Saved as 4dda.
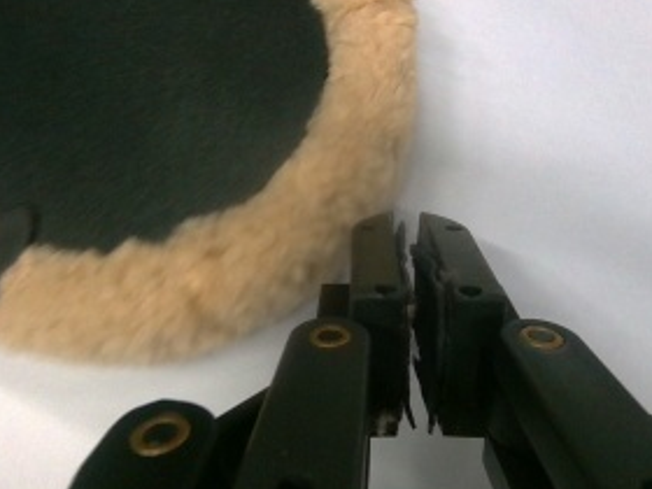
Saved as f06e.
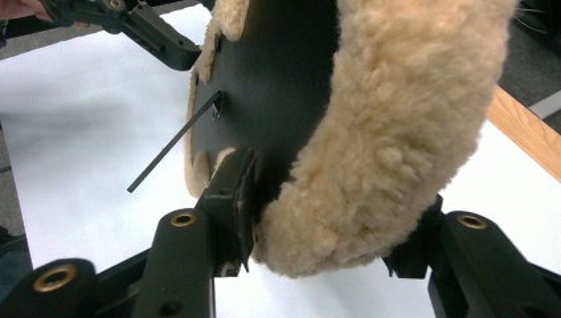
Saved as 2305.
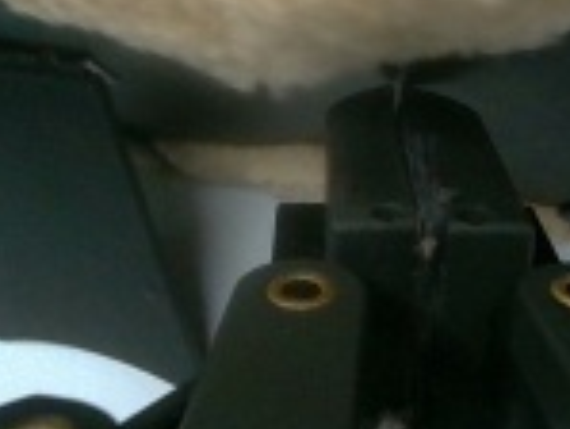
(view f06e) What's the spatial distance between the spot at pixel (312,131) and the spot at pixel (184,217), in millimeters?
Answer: It comes to 39 mm.
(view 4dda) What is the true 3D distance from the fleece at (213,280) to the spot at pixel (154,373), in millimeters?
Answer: approx 38 mm
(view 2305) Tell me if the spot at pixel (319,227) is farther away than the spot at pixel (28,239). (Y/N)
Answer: N.
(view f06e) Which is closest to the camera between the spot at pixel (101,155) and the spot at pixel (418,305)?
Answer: The spot at pixel (418,305).
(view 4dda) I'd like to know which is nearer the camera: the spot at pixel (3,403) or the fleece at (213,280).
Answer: I'd say the fleece at (213,280).
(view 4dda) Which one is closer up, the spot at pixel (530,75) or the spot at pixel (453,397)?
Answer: The spot at pixel (453,397), it seems.
